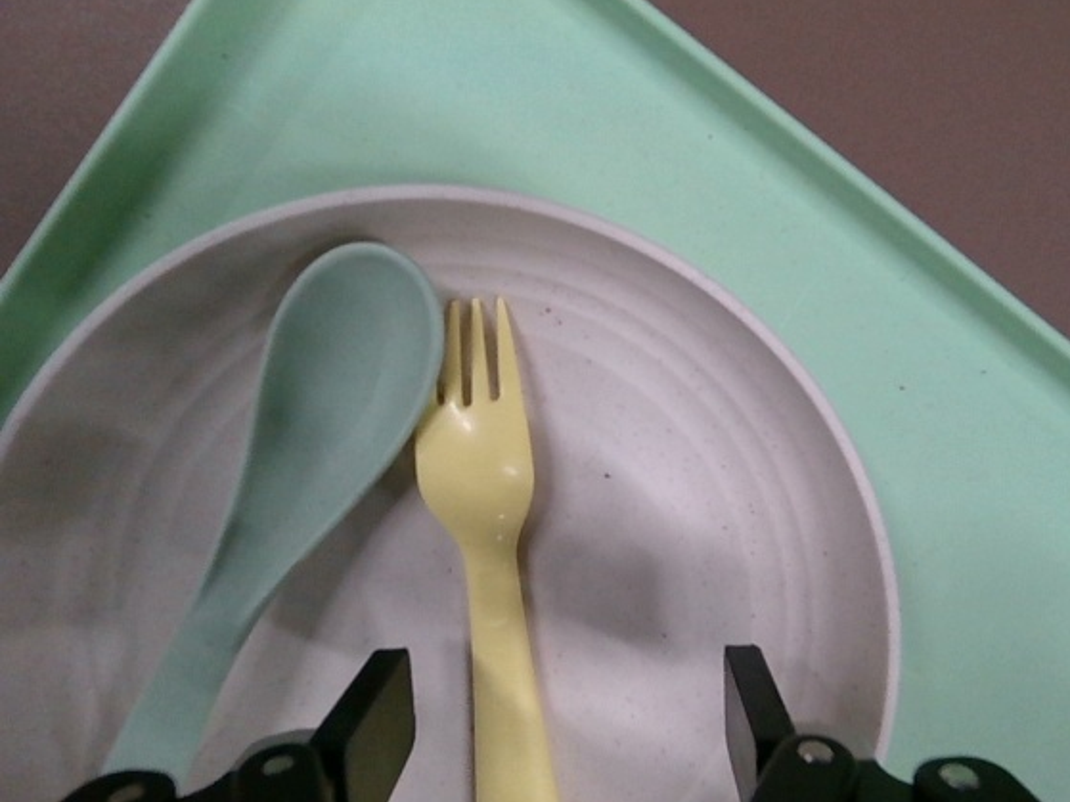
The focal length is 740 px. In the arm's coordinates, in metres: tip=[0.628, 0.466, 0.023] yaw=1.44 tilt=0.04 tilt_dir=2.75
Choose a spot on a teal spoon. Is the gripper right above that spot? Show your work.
Teal spoon: at (355, 337)
Going straight down, the gripper lands at: (571, 644)
Offset right in the image: about -0.043 m
Offset up in the image: about 0.075 m
Image right, in the arm's axes = (cos(yaw), sin(yaw)) = (cos(1.44), sin(1.44)) = (0.130, 0.991)
Image up, in the arm's axes = (-sin(yaw), cos(yaw)) = (-0.991, 0.130)
Move = offset right * image right + offset up * image up = -0.043 * (0.130, 0.991) + 0.075 * (-0.991, 0.130) = (-0.080, -0.033) m
New position = tip + move = (0.628, 0.466) + (-0.080, -0.033) = (0.548, 0.433) m
Length of the move = sqrt((-0.080)^2 + (-0.033)^2) = 0.087 m
Lined up (within 0.02 m)? 0.087 >= 0.02, so no
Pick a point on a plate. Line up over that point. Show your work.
Plate: at (703, 521)
Going straight down, the gripper lands at: (571, 644)
Offset right in the image: about 0.032 m
Offset up in the image: about 0.030 m
Image right, in the arm's axes = (cos(yaw), sin(yaw)) = (cos(1.44), sin(1.44)) = (0.130, 0.991)
Image up, in the arm's axes = (-sin(yaw), cos(yaw)) = (-0.991, 0.130)
Move = offset right * image right + offset up * image up = 0.032 * (0.130, 0.991) + 0.030 * (-0.991, 0.130) = (-0.026, 0.036) m
New position = tip + move = (0.628, 0.466) + (-0.026, 0.036) = (0.602, 0.502) m
Length of the move = sqrt((-0.026)^2 + 0.036^2) = 0.044 m
Already lined up (within 0.02 m)? 0.044 >= 0.02, so no
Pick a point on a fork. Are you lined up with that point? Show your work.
Fork: at (473, 445)
Going straight down, the gripper lands at: (571, 644)
Offset right in the image: about -0.020 m
Offset up in the image: about 0.052 m
Image right, in the arm's axes = (cos(yaw), sin(yaw)) = (cos(1.44), sin(1.44)) = (0.130, 0.991)
Image up, in the arm's axes = (-sin(yaw), cos(yaw)) = (-0.991, 0.130)
Move = offset right * image right + offset up * image up = -0.020 * (0.130, 0.991) + 0.052 * (-0.991, 0.130) = (-0.054, -0.013) m
New position = tip + move = (0.628, 0.466) + (-0.054, -0.013) = (0.574, 0.453) m
Length of the move = sqrt((-0.054)^2 + (-0.013)^2) = 0.056 m
Lined up (within 0.02 m)? 0.056 >= 0.02, so no
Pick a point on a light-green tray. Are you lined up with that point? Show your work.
Light-green tray: at (1057, 519)
Going straight down, the gripper lands at: (571, 644)
Offset right in the image: about 0.123 m
Offset up in the image: about 0.028 m
Image right, in the arm's axes = (cos(yaw), sin(yaw)) = (cos(1.44), sin(1.44)) = (0.130, 0.991)
Image up, in the arm's axes = (-sin(yaw), cos(yaw)) = (-0.991, 0.130)
Move = offset right * image right + offset up * image up = 0.123 * (0.130, 0.991) + 0.028 * (-0.991, 0.130) = (-0.012, 0.126) m
New position = tip + move = (0.628, 0.466) + (-0.012, 0.126) = (0.616, 0.592) m
Length of the move = sqrt((-0.012)^2 + 0.126^2) = 0.127 m
Lined up (within 0.02 m)? 0.127 >= 0.02, so no
